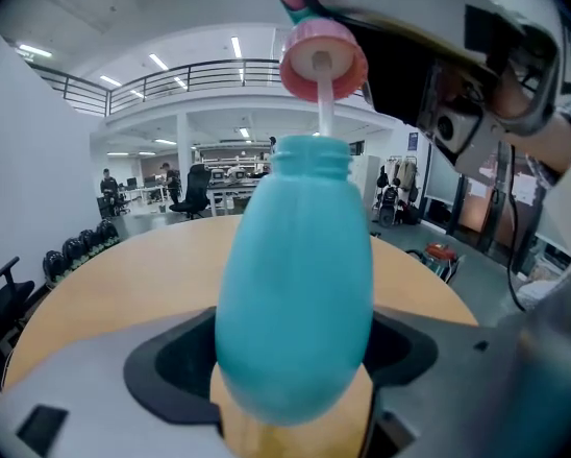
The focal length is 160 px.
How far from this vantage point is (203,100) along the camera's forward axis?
2617mm

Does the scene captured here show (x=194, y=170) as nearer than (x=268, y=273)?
No

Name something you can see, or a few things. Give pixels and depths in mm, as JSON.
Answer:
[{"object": "bottle", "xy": [296, 299], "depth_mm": 60}]

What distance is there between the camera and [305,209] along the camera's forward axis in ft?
0.21

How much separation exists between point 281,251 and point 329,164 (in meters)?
0.04

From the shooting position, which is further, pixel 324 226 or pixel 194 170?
pixel 194 170

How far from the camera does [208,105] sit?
2.69m

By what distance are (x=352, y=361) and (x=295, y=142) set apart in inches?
4.42

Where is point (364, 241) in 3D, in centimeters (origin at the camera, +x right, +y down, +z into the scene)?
(3.6, 0.6, 6.8)

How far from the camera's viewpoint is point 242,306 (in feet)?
0.21

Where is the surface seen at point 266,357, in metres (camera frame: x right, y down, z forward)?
(-0.009, 0.058, 0.059)

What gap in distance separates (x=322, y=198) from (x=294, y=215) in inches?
0.54

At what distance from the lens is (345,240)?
64 mm

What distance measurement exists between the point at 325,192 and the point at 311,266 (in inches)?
1.24

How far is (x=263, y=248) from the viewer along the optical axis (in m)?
0.07

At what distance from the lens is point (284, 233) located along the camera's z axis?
0.06m

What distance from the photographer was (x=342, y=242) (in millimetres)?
63
